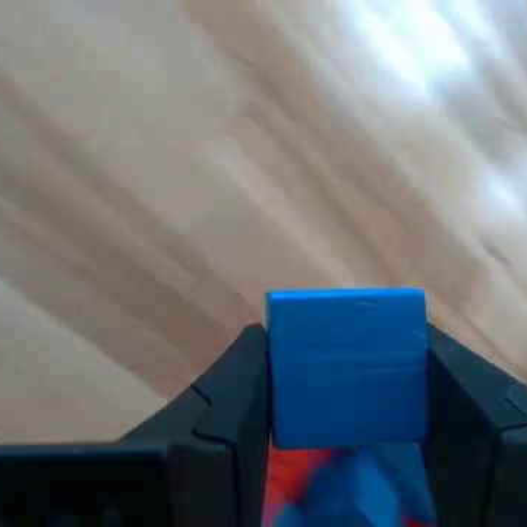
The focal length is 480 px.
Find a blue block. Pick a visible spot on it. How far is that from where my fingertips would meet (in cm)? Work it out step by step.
Where the fingertips would meet: pixel (339, 346), depth: about 10.9 cm
Blue block: pixel (347, 334), depth: about 9.1 cm
Forward = object depth - fingertip depth = 9.1 - 10.9 = -1.8 cm
Right of the fingertips: about 0.0 cm
Down from the fingertips: about -0.5 cm
Total distance = sqrt(forward^2 + right^2 + down^2) = sqrt((-1.8)^2 + 0.0^2 + (-0.5)^2) = 1.9 cm
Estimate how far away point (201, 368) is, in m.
0.196
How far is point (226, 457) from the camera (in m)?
0.062
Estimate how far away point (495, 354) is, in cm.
28.8
